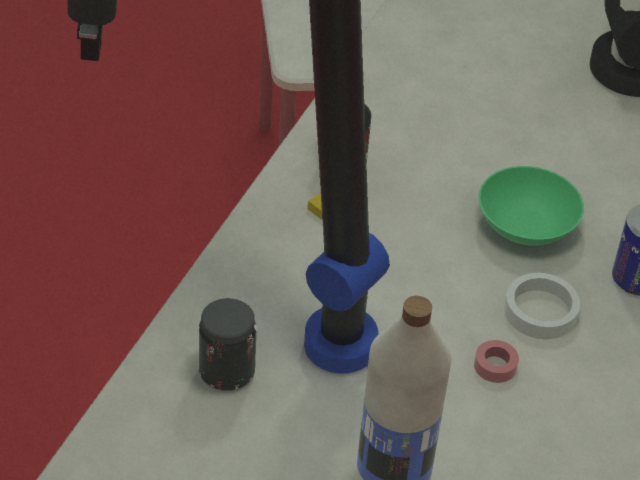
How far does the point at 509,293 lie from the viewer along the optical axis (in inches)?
79.29

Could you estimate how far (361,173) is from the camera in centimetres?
174.5

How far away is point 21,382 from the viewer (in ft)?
9.549

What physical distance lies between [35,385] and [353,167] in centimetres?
135.6

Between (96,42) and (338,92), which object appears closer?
(338,92)

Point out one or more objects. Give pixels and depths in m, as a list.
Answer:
- bowl (530,204): 2.163 m
- jar (227,344): 1.843 m

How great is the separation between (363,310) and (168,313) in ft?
0.873

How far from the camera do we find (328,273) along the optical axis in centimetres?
182.5

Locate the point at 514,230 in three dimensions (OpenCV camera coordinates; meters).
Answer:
(0.267, -0.013, 2.126)

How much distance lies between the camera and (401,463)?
1.718 m

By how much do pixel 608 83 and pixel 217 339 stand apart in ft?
2.751

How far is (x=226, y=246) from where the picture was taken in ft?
6.824

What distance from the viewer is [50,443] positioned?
2815 mm

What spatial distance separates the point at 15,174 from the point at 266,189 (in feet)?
4.216

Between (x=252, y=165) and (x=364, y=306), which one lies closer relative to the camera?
(x=364, y=306)

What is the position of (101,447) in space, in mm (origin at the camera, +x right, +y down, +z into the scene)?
(-259, 246, 1834)

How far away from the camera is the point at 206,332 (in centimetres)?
184.3

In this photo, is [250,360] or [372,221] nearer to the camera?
[250,360]
